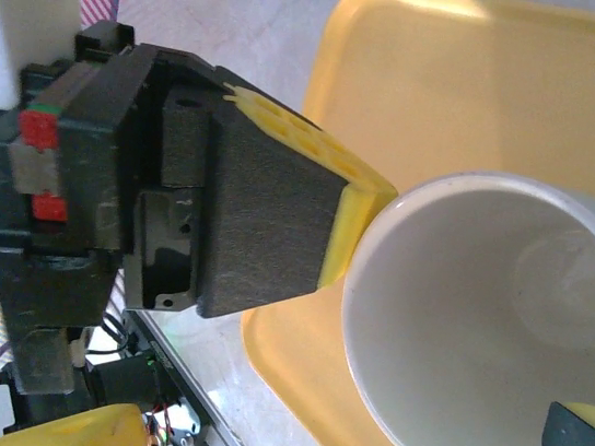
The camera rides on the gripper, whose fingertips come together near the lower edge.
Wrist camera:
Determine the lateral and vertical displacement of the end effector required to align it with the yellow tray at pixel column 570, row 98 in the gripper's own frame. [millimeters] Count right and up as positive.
[+95, +56]
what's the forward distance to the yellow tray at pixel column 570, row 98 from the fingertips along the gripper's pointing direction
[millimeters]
124
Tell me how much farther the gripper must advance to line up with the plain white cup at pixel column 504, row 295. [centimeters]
9.4
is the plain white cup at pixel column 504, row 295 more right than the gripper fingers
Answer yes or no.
yes
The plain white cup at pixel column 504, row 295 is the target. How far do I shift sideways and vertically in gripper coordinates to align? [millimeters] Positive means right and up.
[+70, -22]
